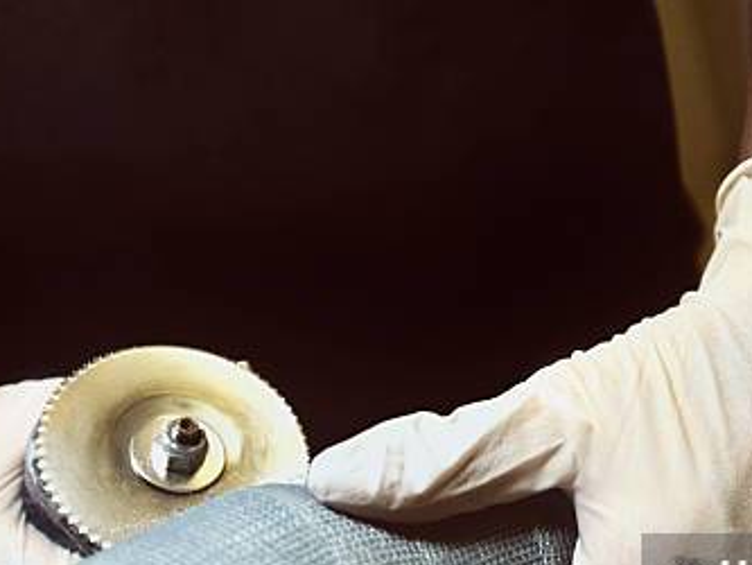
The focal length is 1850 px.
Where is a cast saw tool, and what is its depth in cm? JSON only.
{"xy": [154, 444], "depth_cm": 45.2}
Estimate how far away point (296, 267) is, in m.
0.523
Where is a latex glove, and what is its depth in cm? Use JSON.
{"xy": [674, 455], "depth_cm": 44.1}
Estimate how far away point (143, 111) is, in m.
0.496
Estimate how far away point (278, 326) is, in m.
0.528
